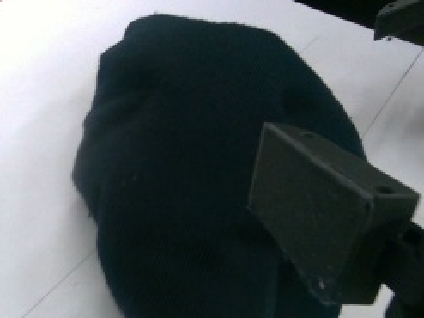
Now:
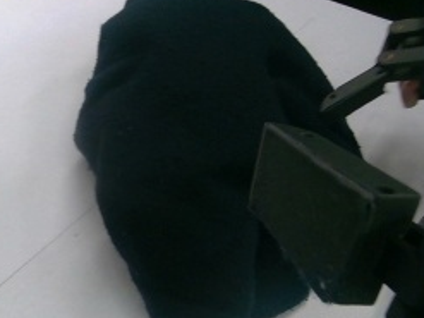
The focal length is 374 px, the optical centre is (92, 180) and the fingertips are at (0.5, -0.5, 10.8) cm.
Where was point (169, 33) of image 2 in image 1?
[175, 69]
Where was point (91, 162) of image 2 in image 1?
[91, 207]
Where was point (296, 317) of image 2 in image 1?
out of view
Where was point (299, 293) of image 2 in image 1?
out of view
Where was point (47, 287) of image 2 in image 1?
out of view
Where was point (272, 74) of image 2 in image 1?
[287, 112]
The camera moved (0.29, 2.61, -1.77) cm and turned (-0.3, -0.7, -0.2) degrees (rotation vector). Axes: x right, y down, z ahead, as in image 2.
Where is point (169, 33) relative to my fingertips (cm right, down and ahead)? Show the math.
Same point in image 1: (175, 69)
Lens distortion: small
Without the rotation = (175, 69) rotated by (0.3, 0.7, 0.2) degrees = (180, 67)
Disparity in y = 67 - 33 = 34 px
Pixels from centre = 67 - 180 = -113 px
Depth = (focal length * move down - pixels from centre * move ahead) / disparity = (374 * 2.61 - (-113) * (-1.77)) / 34 = (976.14 - 200.01) / 34 = 776.13 / 34 = 22.8 cm
Right of the camera = (x - centre x) * depth / focal length = (169 - 92) * 22.8 / 374 = 4.7 cm
Down from the camera = (y - centre y) * depth / focal length = (33 - 180) * 22.8 / 374 = -9.0 cm
From the fingertips = (right, down, depth) - fingertips = (4.7, -9.0, 22.8) - (0.5, -0.5, 10.8) = (4.2, -8.5, 12.0) cm
Between the fingers? no
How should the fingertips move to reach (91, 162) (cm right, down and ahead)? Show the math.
Same point in image 1: (91, 207)
Lens distortion: small
Without the rotation = (91, 207) rotated by (0.3, 0.7, 0.2) degrees = (95, 205)
Disparity in y = 205 - 162 = 43 px
Pixels from centre = 205 - 180 = 25 px
Depth = (focal length * move down - pixels from centre * move ahead) / disparity = (374 * 2.61 - 25 * (-1.77)) / 43 = (976.14 - (-44.25)) / 43 = 1020.39 / 43 = 23.7 cm
Right of the camera = (x - centre x) * depth / focal length = (91 - 92) * 23.7 / 374 = -0.1 cm
Down from the camera = (y - centre y) * depth / focal length = (162 - 180) * 23.7 / 374 = -1.1 cm
From the fingertips = (right, down, depth) - fingertips = (-0.1, -1.1, 23.7) - (0.5, -0.5, 10.8) = (-0.6, -0.6, 12.9) cm
Between the fingers? no
